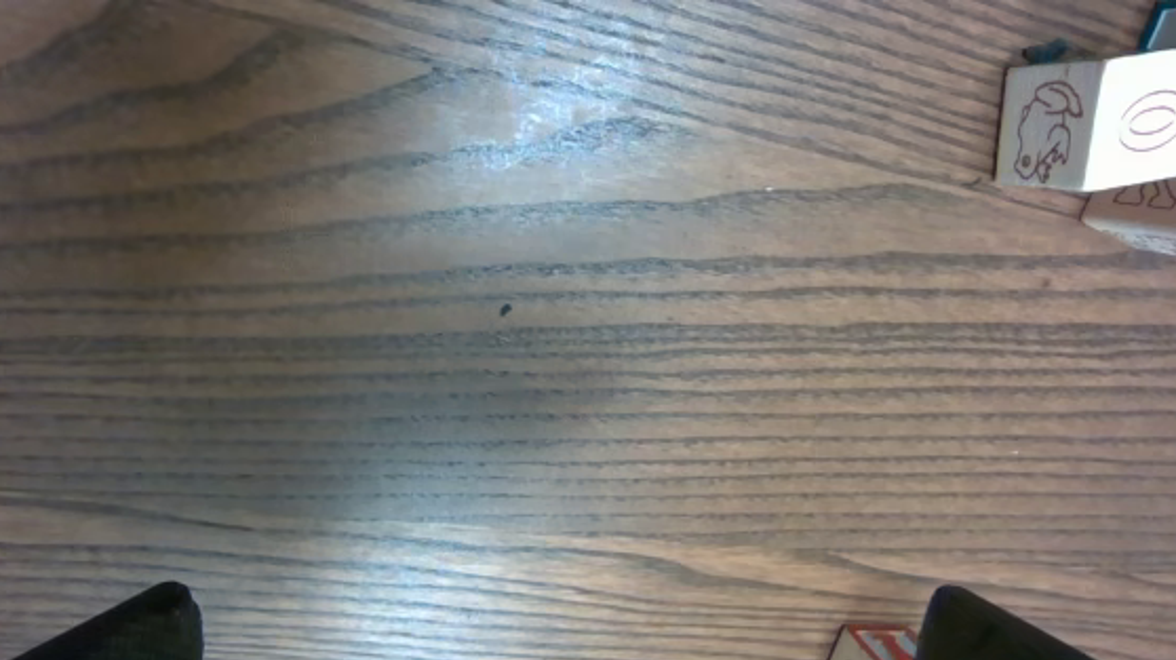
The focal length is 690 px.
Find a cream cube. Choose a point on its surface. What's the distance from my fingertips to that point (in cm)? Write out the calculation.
Where the fingertips would meet: pixel (541, 623), depth ≈ 9.5 cm
Cream cube: pixel (1101, 117), depth ≈ 16.0 cm
Forward = object depth − fingertip depth = 16.0 − 9.5 = 6.5 cm
Right of the fingertips ≈ 13.2 cm
Down from the fingertips ≈ -9.6 cm
Total distance = √(forward² + right² + down²) = √(6.5² + 13.2² + (-9.6)²) = 17.6 cm
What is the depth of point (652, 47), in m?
0.163
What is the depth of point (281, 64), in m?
0.149
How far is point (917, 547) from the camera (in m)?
0.240
